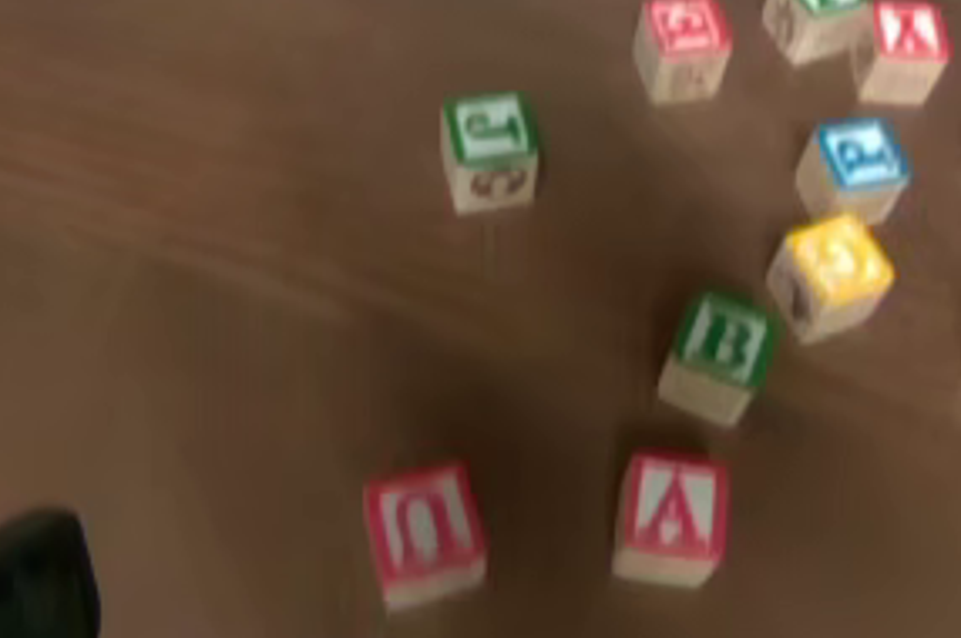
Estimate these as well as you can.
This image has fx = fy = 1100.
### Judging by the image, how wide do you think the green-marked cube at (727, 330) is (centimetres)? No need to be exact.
It's about 3 cm across.

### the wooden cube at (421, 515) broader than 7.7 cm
No

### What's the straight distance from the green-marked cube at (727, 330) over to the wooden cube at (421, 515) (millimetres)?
My estimate is 114 mm.

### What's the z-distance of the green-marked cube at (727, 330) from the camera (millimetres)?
Approximately 362 mm.

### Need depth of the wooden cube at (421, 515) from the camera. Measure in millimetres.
318 mm.

